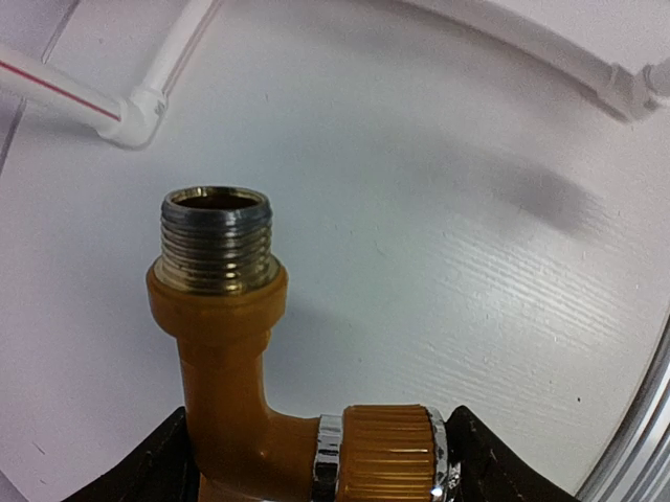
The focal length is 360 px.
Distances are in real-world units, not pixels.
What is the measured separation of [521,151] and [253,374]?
0.236 metres

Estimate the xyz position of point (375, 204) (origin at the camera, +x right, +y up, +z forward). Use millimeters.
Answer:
(33, 27, 239)

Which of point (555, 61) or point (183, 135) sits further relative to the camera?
point (183, 135)

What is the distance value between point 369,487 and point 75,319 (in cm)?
33.9

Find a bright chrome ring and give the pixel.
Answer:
(330, 460)

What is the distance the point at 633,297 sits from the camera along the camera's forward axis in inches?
8.01

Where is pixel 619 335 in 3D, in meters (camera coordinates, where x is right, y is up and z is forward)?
(0.226, -0.070, 0.205)

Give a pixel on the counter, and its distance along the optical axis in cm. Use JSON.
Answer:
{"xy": [471, 263], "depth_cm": 22.7}

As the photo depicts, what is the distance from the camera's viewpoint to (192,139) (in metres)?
0.264

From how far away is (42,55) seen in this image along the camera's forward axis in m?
0.315

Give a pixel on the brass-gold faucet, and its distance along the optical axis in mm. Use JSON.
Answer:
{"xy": [225, 346], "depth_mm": 67}

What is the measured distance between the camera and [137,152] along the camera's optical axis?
27.5 cm

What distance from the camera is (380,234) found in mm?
238

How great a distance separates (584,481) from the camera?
0.660 feet

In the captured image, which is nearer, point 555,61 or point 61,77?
point 61,77

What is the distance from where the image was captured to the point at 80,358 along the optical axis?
287 millimetres

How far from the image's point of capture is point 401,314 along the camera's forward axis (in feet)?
0.769

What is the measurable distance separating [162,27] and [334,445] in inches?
14.35

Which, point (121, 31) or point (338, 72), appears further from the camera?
point (121, 31)

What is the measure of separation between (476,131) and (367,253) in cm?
11.7
